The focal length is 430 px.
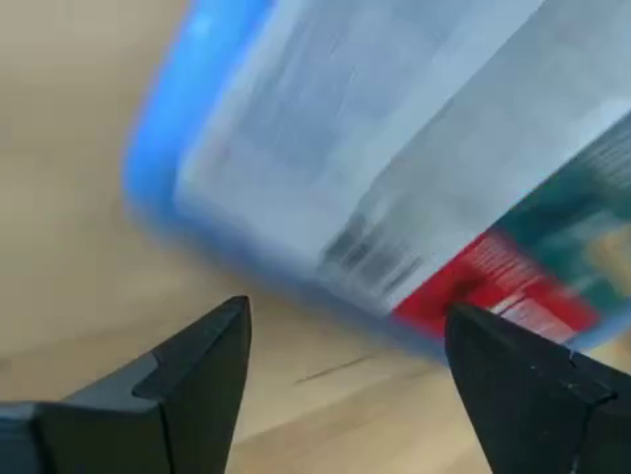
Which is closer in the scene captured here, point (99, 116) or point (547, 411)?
point (547, 411)

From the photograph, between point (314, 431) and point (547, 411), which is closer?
point (547, 411)

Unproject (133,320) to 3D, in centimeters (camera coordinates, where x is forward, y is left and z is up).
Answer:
(11.8, 5.1, -2.4)

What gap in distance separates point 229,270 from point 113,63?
2.66 inches

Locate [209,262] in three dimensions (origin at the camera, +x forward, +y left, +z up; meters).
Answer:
(0.129, 0.032, -0.008)

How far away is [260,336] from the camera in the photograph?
0.136 m

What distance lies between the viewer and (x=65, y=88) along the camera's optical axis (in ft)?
0.370

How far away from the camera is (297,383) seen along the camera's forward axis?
0.463 ft

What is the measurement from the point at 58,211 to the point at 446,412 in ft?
0.511

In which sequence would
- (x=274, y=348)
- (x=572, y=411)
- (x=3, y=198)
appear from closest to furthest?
(x=572, y=411) < (x=3, y=198) < (x=274, y=348)

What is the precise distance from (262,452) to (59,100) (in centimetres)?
11.9

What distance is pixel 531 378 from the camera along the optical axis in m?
0.071

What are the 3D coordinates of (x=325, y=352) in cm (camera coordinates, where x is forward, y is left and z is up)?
(14.7, -0.3, -4.0)

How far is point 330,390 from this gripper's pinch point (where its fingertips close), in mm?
50

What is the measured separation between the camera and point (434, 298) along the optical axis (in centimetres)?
11.2

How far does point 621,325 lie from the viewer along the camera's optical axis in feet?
0.399

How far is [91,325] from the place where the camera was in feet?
0.372

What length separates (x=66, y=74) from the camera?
0.113 meters

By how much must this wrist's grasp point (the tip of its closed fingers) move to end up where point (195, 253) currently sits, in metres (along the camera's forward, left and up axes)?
(0.018, 0.045, 0.015)

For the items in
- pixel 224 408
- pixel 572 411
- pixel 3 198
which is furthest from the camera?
pixel 3 198

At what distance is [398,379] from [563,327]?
6.2 cm

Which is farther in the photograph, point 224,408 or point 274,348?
point 274,348

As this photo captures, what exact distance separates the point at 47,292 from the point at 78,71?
0.060 m

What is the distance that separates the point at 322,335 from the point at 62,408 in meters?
0.113

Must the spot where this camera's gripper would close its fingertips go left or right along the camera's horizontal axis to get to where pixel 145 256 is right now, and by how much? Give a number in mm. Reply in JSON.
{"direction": "left", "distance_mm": 57}

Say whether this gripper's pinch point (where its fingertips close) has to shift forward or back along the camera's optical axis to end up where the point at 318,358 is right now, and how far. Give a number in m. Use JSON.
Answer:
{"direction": "forward", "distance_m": 0.036}

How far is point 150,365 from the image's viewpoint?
69mm
